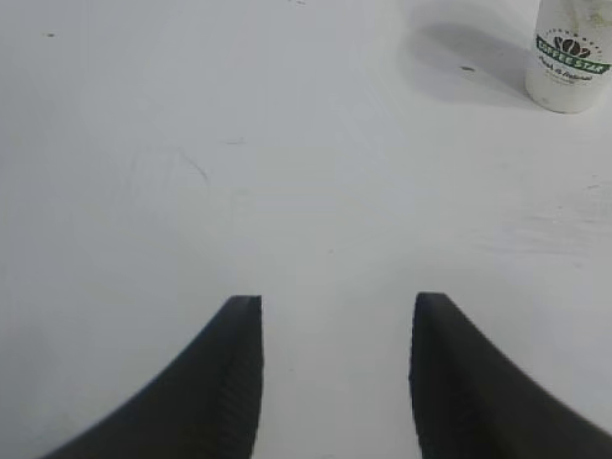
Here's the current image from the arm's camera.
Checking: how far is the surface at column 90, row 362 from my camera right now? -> Roughly 0.380 metres from the viewpoint.
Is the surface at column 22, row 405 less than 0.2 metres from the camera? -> no
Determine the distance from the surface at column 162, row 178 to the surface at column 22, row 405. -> 0.163 metres
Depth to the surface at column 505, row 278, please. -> About 0.398 metres from the camera.
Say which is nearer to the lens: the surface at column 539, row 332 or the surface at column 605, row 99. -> I'd say the surface at column 539, row 332.
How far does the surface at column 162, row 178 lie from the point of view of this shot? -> Depth: 0.447 metres.
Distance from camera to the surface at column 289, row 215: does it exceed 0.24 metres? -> yes
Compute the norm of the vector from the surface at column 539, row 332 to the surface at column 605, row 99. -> Roughly 0.207 metres in a straight line.
